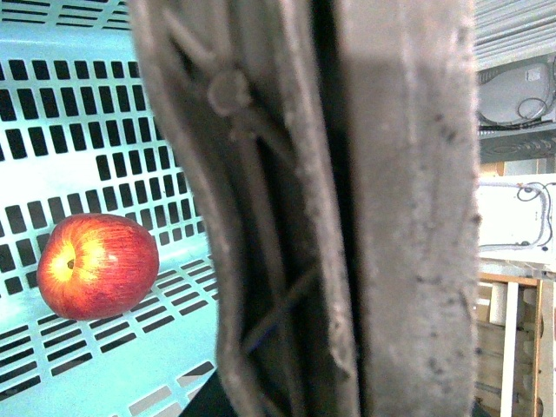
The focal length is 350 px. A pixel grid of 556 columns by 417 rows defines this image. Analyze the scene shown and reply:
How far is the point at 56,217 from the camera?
26.1 cm

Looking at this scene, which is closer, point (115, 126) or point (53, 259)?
point (53, 259)

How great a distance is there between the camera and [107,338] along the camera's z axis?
24.3 centimetres

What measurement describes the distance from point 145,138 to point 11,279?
145 millimetres

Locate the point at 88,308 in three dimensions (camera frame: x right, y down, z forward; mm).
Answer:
(-125, 63, 226)

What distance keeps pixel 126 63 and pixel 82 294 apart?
179 millimetres

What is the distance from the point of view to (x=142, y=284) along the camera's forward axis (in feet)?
0.802

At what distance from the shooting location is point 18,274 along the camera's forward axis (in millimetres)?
250

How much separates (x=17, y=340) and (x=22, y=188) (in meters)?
0.108

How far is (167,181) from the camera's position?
0.316m

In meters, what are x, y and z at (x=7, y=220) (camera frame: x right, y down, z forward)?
(-0.190, 0.005, 0.241)

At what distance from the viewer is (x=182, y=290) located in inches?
11.60

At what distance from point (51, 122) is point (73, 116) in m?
0.015

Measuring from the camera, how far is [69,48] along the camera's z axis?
244 mm

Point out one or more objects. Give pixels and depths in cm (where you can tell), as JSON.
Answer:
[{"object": "handle", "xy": [261, 218]}, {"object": "apple", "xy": [98, 267], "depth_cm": 22.0}]

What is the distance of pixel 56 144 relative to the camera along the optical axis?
0.252m

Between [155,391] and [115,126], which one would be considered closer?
[155,391]
